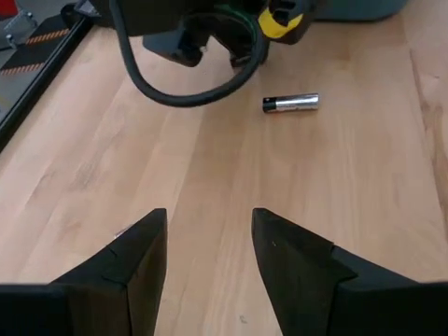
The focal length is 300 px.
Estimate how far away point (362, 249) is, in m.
0.19
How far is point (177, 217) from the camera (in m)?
0.26
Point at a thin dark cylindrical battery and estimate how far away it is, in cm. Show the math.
Pixel: (301, 102)
Edge pixels: (262, 105), (318, 101)
Apparent span = sqrt((318 - 262)^2 + (105 - 101)^2) = 56 px
Actual span ≈ 4.8 cm
Depth = focal length * actual span / apparent span = 300 * 4.8 / 56 = 25.7 cm
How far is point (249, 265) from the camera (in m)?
0.21
